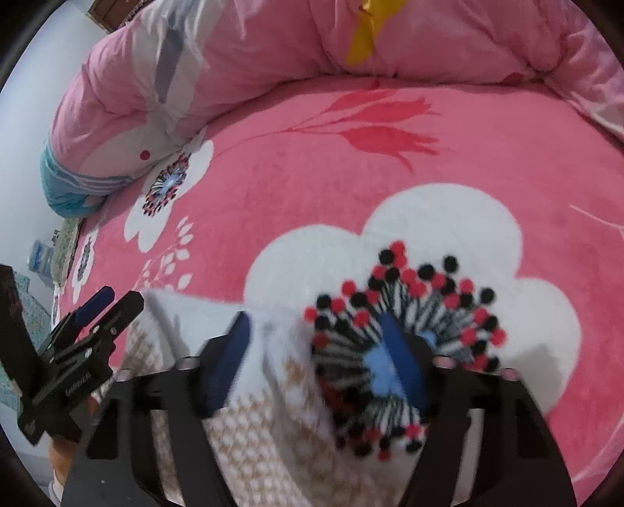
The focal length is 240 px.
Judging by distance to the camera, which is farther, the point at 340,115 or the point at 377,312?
the point at 340,115

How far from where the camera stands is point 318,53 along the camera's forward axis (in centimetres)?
17.6

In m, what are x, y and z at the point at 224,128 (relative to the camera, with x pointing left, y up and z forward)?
(0.134, 0.182, 0.286)

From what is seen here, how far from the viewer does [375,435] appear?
110 mm

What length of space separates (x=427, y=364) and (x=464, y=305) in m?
0.06

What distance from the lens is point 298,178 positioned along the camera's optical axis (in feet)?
0.64

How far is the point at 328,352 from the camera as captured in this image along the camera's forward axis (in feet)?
0.46

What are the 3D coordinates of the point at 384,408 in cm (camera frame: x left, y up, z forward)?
(-3.8, -8.7, 11.5)

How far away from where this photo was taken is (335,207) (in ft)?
0.57

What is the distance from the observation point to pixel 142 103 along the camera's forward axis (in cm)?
22.2

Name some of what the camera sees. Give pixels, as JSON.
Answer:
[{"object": "garment", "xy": [265, 429]}]

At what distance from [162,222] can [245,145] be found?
159 millimetres

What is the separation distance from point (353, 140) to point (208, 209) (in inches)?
6.36

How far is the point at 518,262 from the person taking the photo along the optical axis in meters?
0.11

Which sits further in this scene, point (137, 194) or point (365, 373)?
point (137, 194)

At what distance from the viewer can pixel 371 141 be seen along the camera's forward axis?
0.18m

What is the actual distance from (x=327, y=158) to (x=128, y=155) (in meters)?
0.35
